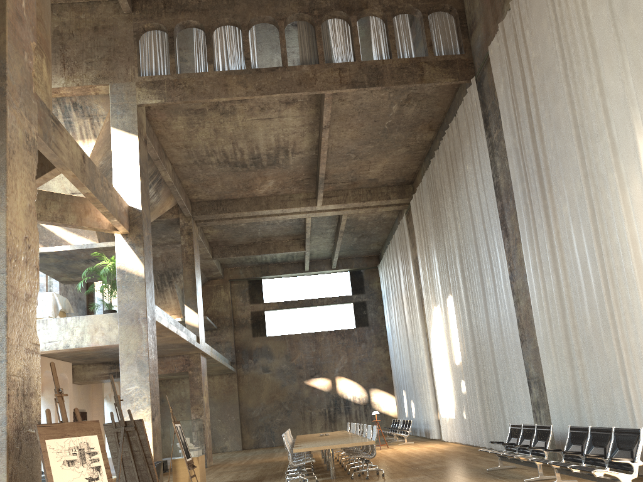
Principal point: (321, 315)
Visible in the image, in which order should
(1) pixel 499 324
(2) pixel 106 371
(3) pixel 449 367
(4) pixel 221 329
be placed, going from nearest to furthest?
(1) pixel 499 324, (3) pixel 449 367, (2) pixel 106 371, (4) pixel 221 329

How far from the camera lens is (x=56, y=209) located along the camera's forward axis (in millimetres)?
11171

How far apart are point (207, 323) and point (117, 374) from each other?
7.92 m

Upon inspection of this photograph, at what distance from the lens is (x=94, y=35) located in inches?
511

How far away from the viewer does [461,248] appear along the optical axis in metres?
14.8

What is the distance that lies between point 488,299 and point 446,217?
3741 millimetres

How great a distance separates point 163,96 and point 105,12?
103 inches

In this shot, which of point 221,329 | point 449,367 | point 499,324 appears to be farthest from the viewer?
point 221,329

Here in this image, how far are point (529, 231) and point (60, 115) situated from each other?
11.1m

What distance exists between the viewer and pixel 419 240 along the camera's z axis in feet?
63.3

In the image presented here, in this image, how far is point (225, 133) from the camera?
15.5 meters

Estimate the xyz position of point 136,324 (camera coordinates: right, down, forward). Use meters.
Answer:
(-3.95, 0.18, 11.79)

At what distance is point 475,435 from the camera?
1522cm

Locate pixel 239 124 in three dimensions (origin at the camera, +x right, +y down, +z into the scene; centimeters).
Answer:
(-224, -523, 1509)

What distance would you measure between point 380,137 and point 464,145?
137 inches

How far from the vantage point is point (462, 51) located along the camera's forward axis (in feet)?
43.8

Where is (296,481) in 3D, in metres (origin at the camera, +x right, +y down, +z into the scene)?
(-0.55, 3.59, 11.92)

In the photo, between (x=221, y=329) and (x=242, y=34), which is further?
(x=221, y=329)

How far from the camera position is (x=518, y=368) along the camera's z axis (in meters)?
11.8

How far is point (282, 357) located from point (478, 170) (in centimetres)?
1747

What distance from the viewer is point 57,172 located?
356 inches

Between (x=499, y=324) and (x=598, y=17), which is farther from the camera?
(x=499, y=324)

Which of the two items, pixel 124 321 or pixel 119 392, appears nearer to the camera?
pixel 124 321
